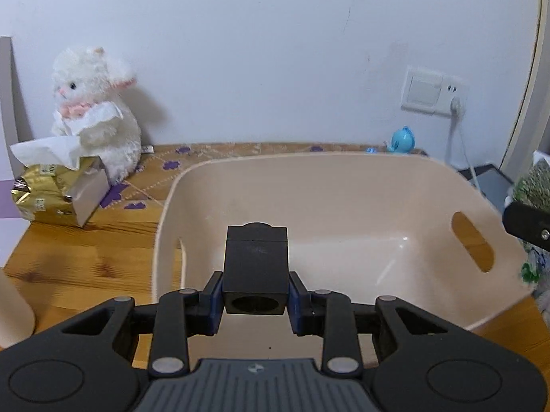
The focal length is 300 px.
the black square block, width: Approx. 0.029 m.
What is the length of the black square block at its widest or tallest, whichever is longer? Approx. 0.045 m.
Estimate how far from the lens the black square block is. Approx. 0.133 m.
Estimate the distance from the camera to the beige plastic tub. Approx. 0.313 m.
